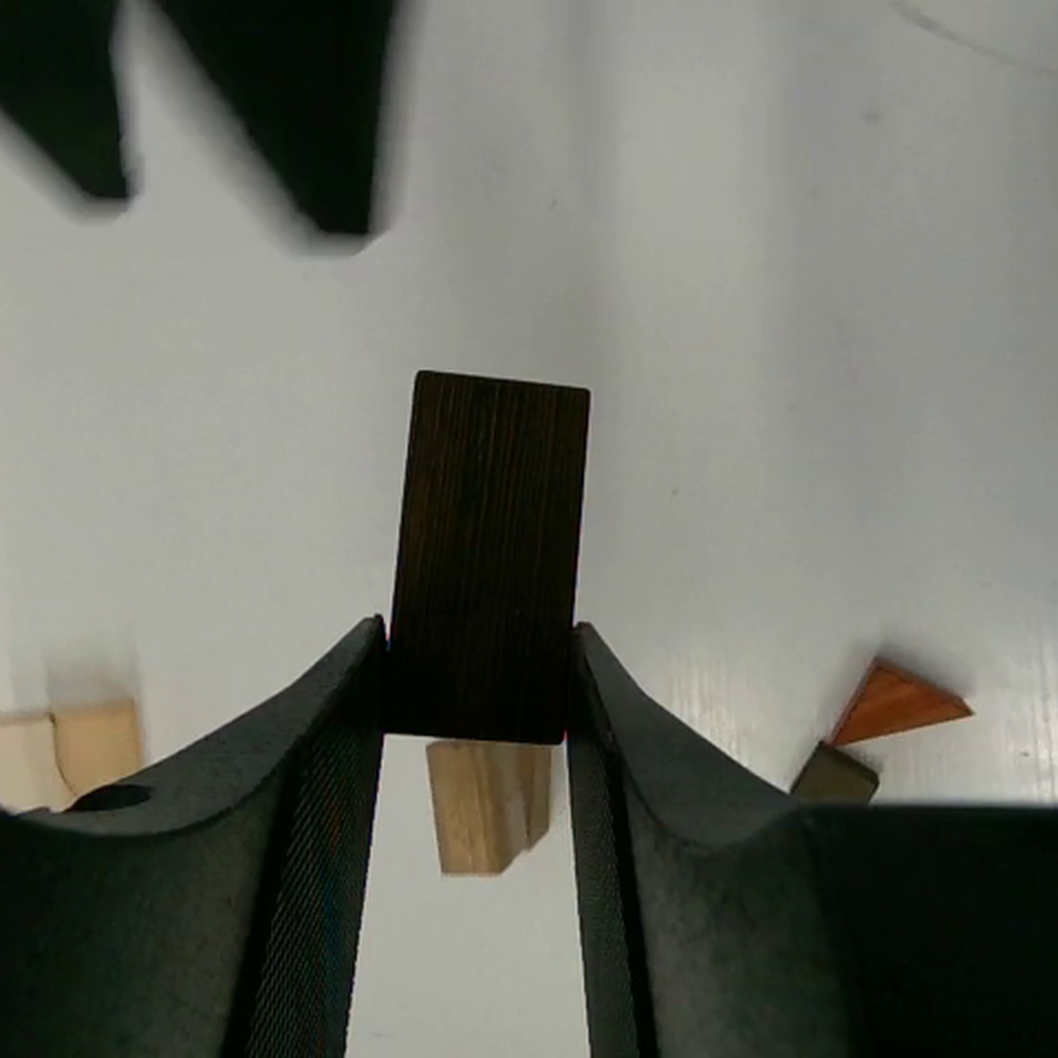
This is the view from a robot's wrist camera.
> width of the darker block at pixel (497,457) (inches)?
Approximately 1.1 inches.
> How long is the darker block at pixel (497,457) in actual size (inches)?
I'd guess 2.3 inches.
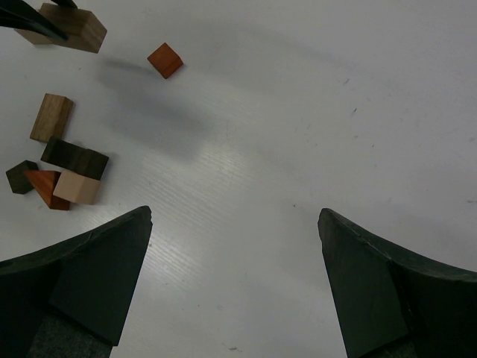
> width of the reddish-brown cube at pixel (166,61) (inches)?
Approximately 1.2 inches.
